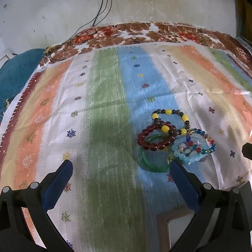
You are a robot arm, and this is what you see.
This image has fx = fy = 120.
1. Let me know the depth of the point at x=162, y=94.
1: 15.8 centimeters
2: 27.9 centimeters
2
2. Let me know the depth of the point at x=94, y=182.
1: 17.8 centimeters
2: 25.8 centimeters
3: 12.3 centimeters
1
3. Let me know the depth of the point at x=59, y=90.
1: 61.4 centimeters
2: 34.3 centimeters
2
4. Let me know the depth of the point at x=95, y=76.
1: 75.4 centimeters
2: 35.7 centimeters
2
